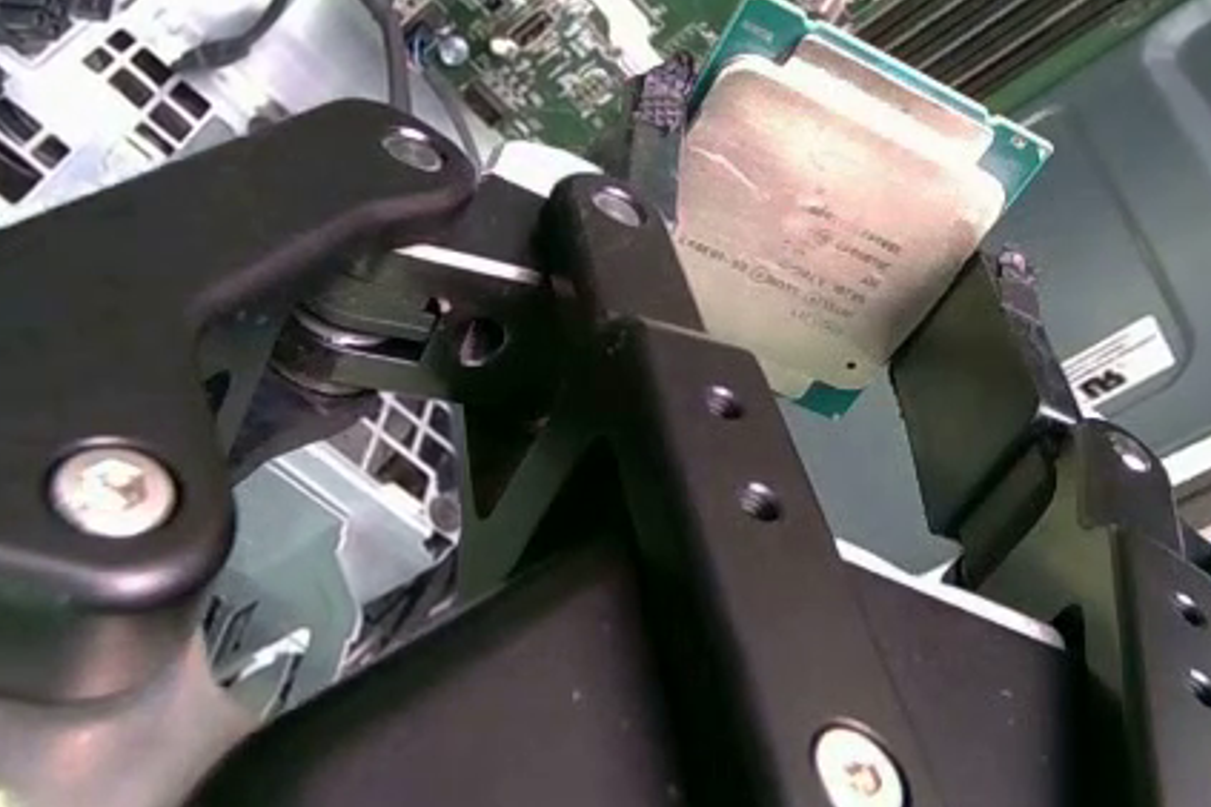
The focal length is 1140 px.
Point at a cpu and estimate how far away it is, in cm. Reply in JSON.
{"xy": [848, 178], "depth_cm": 14.4}
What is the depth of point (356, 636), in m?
0.309
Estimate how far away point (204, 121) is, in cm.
32.5
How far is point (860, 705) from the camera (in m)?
0.068
